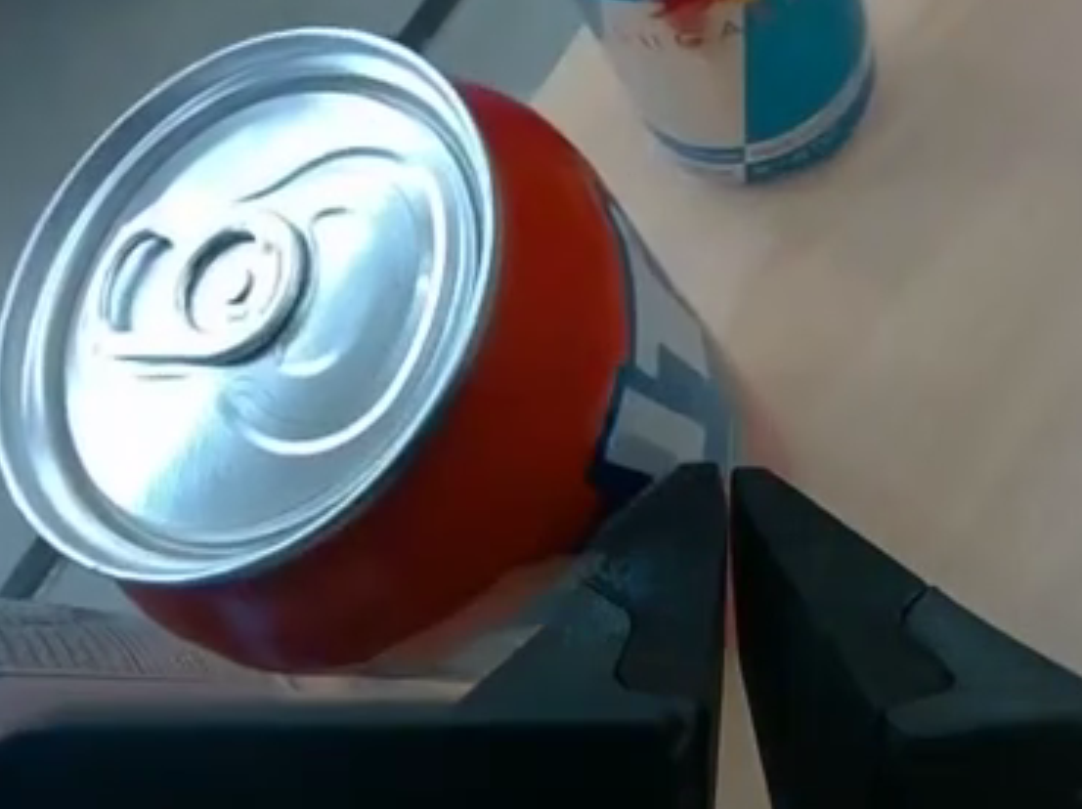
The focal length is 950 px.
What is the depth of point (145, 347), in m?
0.107
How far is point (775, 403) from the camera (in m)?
0.190
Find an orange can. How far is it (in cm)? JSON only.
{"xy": [359, 364], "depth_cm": 9.8}
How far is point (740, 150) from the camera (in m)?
0.190
